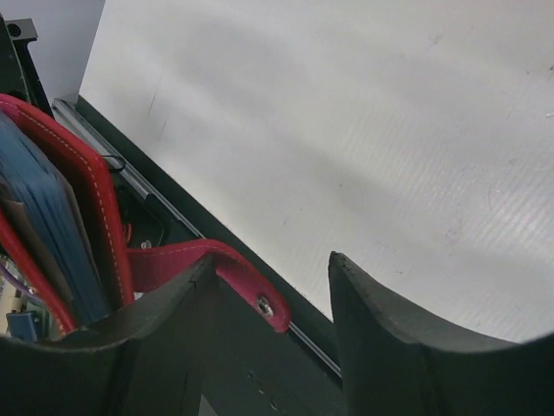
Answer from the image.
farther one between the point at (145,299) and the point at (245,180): The point at (245,180)
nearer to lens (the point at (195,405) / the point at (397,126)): The point at (195,405)
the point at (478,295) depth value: 25.5 cm
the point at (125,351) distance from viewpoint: 6.0 cm
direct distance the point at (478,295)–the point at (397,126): 13.5 cm
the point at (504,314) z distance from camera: 24.6 cm
